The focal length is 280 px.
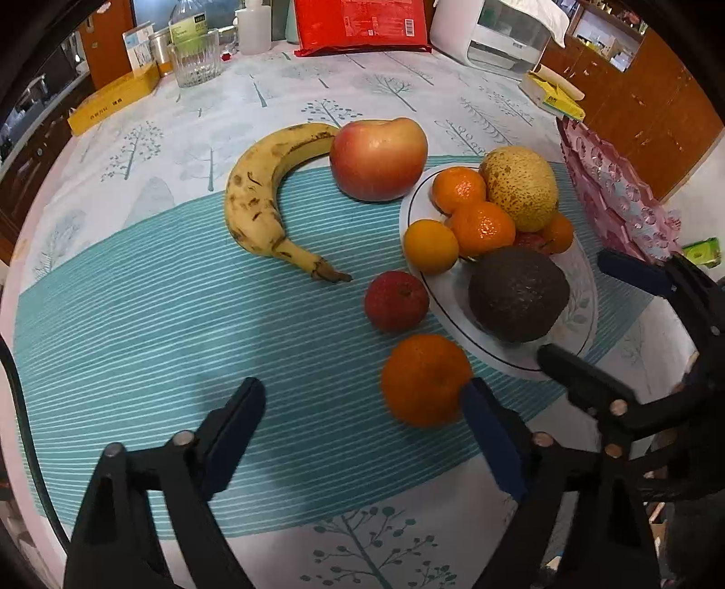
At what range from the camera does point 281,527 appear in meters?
0.109

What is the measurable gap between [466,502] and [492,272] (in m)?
0.131

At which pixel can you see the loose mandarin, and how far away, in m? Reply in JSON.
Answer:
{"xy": [424, 379], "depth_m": 0.113}

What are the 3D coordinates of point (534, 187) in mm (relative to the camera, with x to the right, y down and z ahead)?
(115, -79, 146)

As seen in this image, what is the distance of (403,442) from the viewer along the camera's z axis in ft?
0.444

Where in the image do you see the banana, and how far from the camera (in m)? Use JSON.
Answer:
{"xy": [263, 200], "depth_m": 0.151}

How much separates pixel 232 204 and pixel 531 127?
44.2 cm

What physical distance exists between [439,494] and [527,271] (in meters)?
0.130

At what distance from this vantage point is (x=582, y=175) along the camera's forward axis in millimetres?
167

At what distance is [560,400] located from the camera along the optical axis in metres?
0.153

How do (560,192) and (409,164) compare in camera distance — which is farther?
(560,192)

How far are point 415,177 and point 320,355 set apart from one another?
12.8cm

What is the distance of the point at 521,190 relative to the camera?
150 millimetres

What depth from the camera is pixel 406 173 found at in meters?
0.160

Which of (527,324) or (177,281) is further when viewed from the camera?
(177,281)

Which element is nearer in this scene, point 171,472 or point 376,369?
point 171,472

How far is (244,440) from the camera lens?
0.278ft

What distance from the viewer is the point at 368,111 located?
0.246 m

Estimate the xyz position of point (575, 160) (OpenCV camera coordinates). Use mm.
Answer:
(193, -132, 168)
